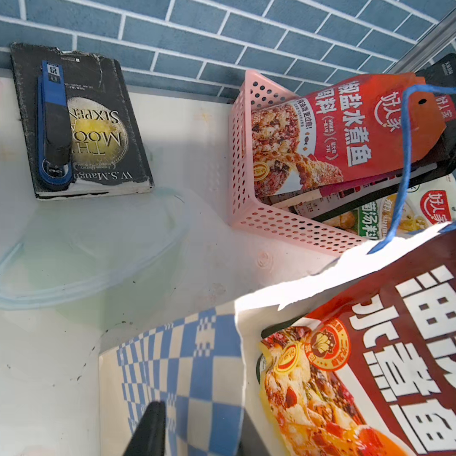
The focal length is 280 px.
To pan the camera from the black book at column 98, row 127 toward the red-and-brown packet at column 325, row 138, which way should it turn, left or right?
Right.
Moving from the black book to the red-and-brown packet at column 325, row 138, does the horizontal pixel coordinate increase?
Yes.
